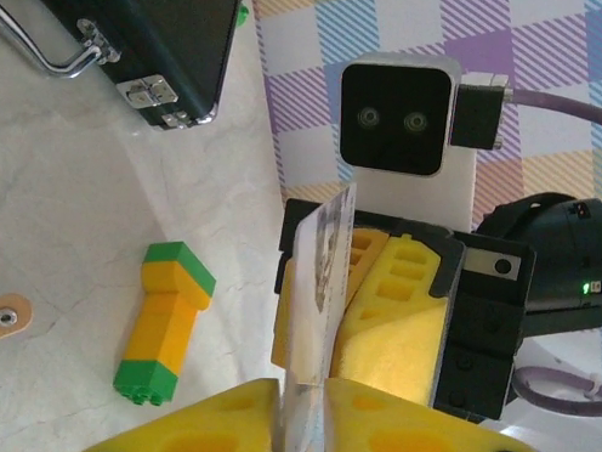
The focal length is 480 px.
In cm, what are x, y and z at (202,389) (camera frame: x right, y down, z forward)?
(-9.5, 15.6, 45.4)

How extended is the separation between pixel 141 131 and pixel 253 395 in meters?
0.361

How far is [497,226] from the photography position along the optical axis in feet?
0.819

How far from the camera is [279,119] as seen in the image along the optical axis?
29.74 inches

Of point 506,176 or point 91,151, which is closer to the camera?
point 91,151

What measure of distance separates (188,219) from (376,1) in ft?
1.446

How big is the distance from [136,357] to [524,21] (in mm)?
625

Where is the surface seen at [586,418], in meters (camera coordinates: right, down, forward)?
(0.182, 0.123, 0.302)

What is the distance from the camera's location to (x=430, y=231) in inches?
6.83

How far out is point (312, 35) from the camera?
715mm

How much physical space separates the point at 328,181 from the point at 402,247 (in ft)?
1.953

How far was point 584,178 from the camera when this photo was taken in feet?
2.106

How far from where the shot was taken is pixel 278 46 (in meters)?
0.733

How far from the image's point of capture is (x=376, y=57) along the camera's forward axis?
179mm

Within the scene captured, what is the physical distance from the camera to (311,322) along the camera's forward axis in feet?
0.258

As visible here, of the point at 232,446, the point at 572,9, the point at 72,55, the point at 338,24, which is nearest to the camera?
the point at 232,446

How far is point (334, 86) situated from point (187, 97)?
1.303 ft

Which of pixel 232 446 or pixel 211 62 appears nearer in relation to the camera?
pixel 232 446

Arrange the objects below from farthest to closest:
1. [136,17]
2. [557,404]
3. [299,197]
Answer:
1. [299,197]
2. [136,17]
3. [557,404]

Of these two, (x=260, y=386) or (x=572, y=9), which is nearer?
(x=260, y=386)

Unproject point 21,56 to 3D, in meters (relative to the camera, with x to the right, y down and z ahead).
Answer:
(-0.174, -0.105, 0.291)

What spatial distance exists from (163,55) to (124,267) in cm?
16.1

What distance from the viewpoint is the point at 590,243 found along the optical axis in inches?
9.01
